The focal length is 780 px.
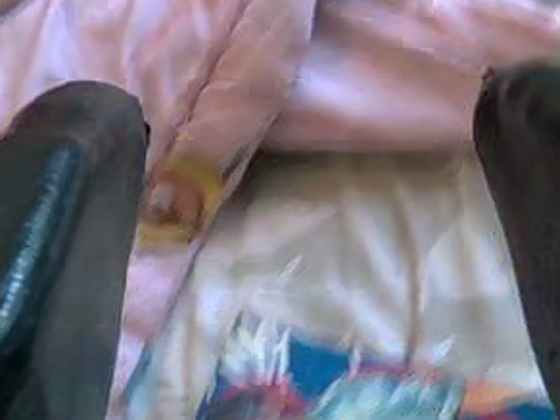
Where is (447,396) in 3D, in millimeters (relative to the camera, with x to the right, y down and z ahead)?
(78, 88, 364)

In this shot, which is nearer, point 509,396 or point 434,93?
point 509,396

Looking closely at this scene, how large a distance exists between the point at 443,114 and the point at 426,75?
0.024m

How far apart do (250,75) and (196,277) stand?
117mm

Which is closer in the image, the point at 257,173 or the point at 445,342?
the point at 445,342

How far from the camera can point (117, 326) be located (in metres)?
0.089

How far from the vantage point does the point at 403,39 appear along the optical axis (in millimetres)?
443

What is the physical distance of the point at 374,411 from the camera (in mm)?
367

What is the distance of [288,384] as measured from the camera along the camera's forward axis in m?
0.383

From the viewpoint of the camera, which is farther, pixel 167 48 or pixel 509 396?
pixel 167 48

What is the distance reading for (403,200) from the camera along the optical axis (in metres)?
0.441

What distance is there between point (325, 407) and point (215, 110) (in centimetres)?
17.3

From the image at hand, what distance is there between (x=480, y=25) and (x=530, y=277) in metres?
0.370

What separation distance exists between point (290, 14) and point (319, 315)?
16.8 cm

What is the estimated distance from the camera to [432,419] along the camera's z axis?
35.9cm

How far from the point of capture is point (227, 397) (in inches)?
15.10

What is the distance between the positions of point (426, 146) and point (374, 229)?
59 mm

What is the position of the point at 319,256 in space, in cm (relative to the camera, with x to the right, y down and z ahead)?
(2.1, 2.6, 43.0)

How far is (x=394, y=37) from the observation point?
0.444m

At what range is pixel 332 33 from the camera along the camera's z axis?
0.451 metres

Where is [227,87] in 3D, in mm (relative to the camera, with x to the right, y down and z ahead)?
(-31, -69, 432)
